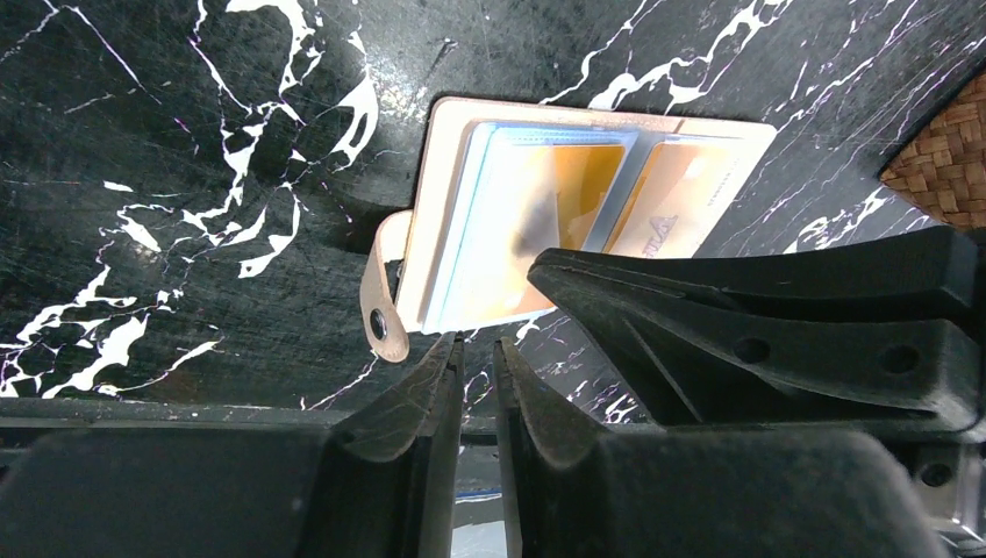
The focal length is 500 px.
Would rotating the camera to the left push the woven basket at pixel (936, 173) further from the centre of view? yes
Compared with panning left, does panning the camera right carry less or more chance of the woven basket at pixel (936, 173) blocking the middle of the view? more
